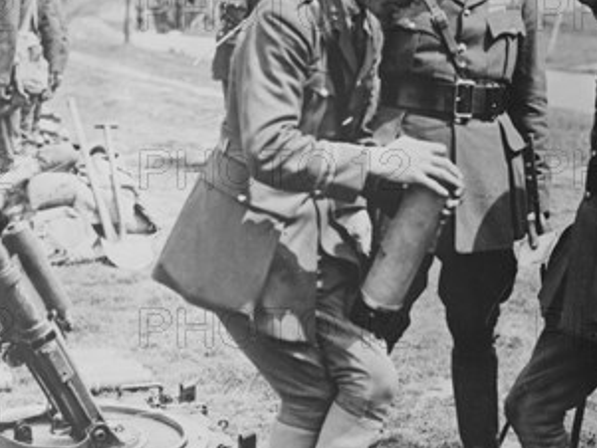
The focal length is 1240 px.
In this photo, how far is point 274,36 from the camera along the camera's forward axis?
148 inches

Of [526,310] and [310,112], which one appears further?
[526,310]

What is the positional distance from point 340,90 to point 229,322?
0.85m

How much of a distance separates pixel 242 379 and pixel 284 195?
2891 millimetres

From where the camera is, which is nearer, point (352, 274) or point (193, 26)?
point (352, 274)

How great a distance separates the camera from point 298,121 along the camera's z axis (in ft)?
12.7

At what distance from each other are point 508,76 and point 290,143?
1.50 m

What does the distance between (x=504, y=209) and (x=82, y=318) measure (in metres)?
3.75

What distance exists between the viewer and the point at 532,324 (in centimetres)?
792

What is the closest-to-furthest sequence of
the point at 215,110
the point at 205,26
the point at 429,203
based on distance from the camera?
the point at 429,203 < the point at 215,110 < the point at 205,26

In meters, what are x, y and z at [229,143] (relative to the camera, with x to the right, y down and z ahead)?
(-0.22, -0.26, 4.04)

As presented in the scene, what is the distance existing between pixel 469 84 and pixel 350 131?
0.81 metres

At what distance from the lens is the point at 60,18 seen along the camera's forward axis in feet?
38.4

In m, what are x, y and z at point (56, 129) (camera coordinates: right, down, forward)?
(-2.53, -0.98, 13.07)

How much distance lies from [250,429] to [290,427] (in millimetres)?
1992

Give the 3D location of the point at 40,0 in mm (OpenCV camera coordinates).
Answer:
(-2332, -2019, 11353)

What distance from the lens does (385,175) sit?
385 cm

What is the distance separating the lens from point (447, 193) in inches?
155

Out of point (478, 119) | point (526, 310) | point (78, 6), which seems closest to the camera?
point (478, 119)

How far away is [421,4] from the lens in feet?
15.5

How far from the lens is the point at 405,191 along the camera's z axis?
13.0 ft

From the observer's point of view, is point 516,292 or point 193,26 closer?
point 516,292

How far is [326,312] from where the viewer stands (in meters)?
4.01
